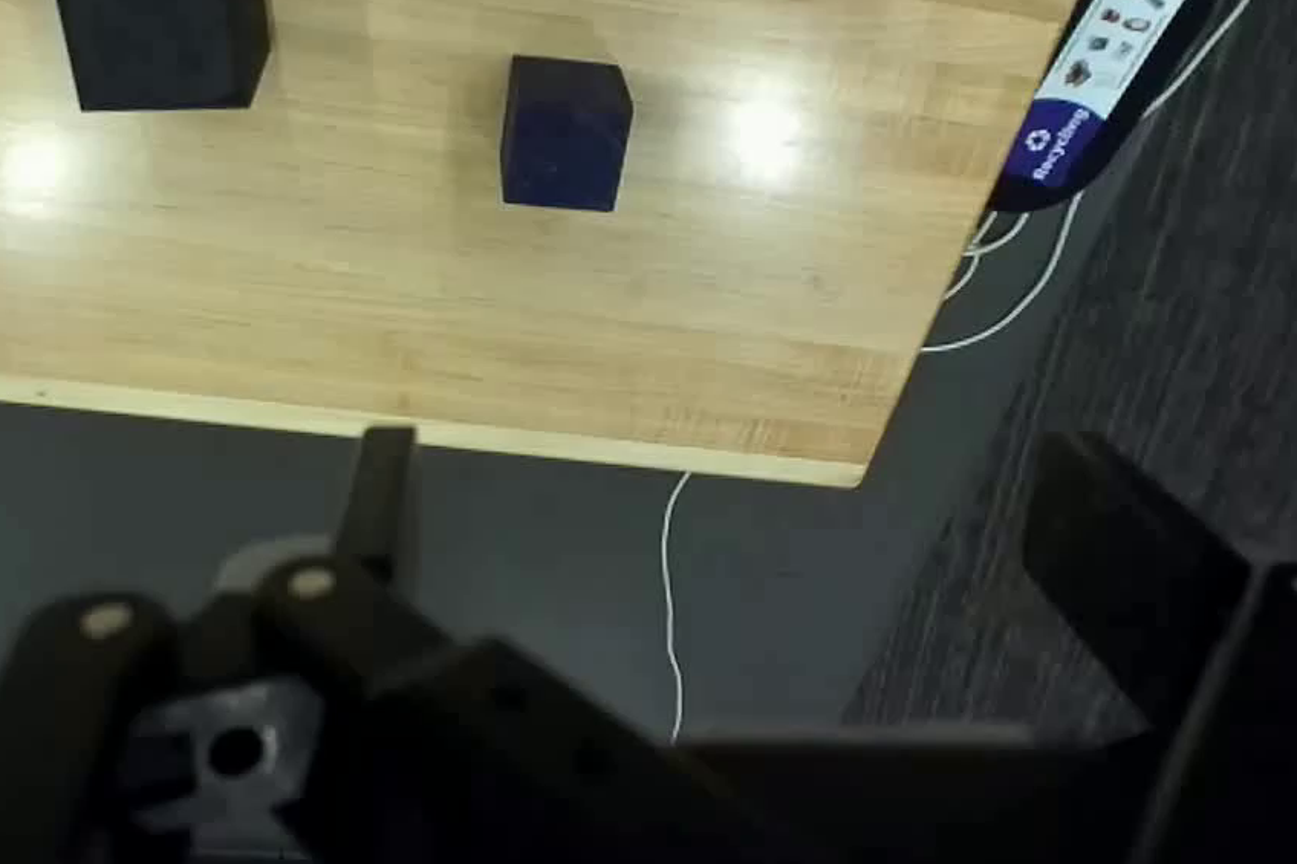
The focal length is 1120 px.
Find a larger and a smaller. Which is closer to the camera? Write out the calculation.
Larger: pixel (165, 9), depth ~ 41.7 cm
Smaller: pixel (568, 135), depth ~ 46.6 cm
Depths: 41.7 < 46.6
Closer: larger
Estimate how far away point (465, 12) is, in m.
0.492
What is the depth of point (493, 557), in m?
1.955
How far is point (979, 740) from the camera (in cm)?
9.5
